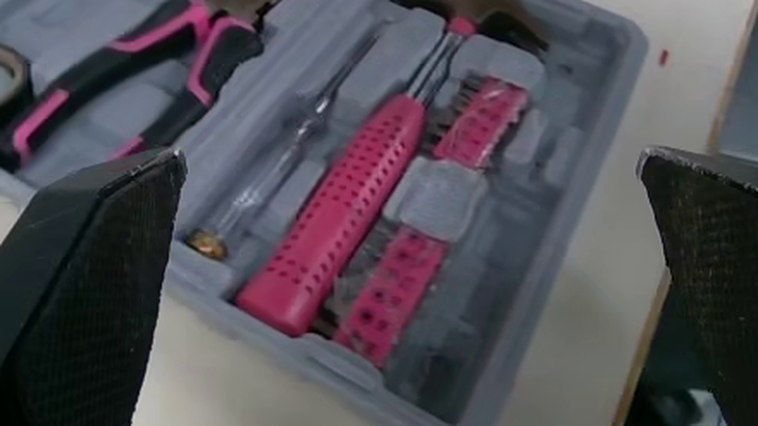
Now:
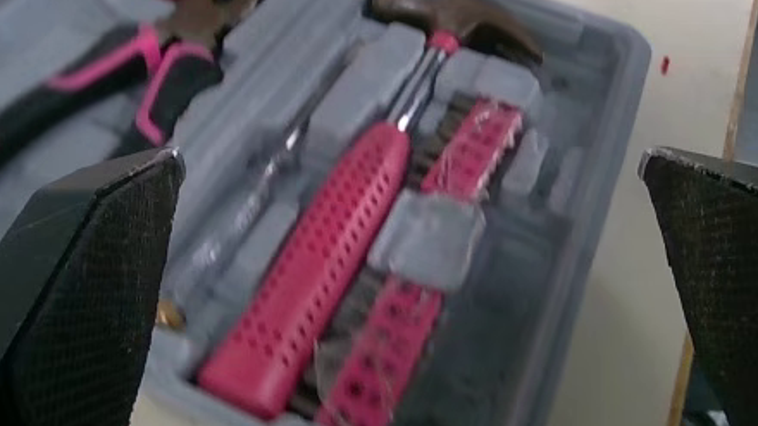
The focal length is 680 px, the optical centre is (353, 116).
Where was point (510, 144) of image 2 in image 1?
[514, 120]
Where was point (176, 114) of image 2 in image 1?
[222, 79]
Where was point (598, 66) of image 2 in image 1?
[599, 55]
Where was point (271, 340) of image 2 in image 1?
[298, 273]
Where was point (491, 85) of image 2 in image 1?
[501, 67]
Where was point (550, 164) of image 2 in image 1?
[548, 140]
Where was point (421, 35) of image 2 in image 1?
[441, 19]
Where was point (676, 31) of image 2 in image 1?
[675, 28]
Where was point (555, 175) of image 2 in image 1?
[552, 150]
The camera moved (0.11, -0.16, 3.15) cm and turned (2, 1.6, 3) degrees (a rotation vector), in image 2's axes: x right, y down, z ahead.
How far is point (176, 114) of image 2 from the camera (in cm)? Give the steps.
In image 1: (222, 79)
Lens distortion: small
Without the rotation = (222, 79) rotated by (-2, -1.6, -3) degrees = (201, 110)
Shift in x = 201 - 176 = 25 px
Pixels from centre = 201 - 353 = -152 px
Depth = (focal length * move right - pixels from centre * move ahead) / shift = (680 * 0.11 - (-152) * 3.15) / 25 = (74.8 - (-478.8)) / 25 = 553.6 / 25 = 22.1 cm
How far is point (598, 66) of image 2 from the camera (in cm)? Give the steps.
In image 1: (599, 55)
Lens distortion: small
Without the rotation = (599, 55) rotated by (-2, -1.6, -3) degrees = (574, 67)
Shift in x = 574 - 598 = -24 px
Pixels from centre = 574 - 353 = 221 px
Depth = (focal length * move right - pixels from centre * move ahead) / shift = (680 * 0.11 - 221 * 3.15) / (-24) = (74.8 - 696.15) / (-24) = -621.35 / (-24) = 25.9 cm
